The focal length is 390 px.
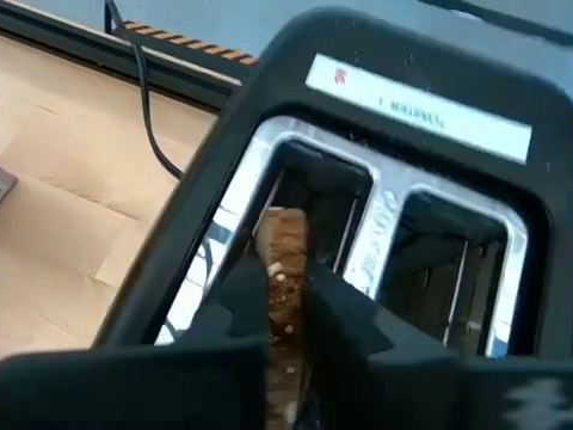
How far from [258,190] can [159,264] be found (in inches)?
1.36

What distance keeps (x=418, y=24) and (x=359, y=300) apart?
166.6cm

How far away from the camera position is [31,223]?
25.7 centimetres

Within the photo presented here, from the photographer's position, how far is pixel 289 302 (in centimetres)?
9.7

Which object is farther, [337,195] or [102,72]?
[102,72]

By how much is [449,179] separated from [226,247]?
6.9 cm

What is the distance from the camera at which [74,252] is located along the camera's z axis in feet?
0.83

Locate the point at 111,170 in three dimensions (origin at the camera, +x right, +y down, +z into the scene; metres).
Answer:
(-0.129, -0.033, 0.275)

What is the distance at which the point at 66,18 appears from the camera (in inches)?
12.04

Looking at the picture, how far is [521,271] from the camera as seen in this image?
0.11 metres

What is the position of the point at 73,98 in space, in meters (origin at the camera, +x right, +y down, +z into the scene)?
(-0.167, -0.091, 0.291)

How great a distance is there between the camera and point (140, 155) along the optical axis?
0.28 meters

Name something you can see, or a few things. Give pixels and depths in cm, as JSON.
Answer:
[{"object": "black two-slot toaster", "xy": [414, 143], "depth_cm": 12.1}]

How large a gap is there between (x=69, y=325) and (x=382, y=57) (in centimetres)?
23.6

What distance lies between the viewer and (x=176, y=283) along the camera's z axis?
10.0cm

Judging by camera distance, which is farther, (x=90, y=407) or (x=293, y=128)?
(x=293, y=128)

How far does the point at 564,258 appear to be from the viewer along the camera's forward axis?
0.364ft

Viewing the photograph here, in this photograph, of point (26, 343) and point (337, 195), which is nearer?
point (337, 195)
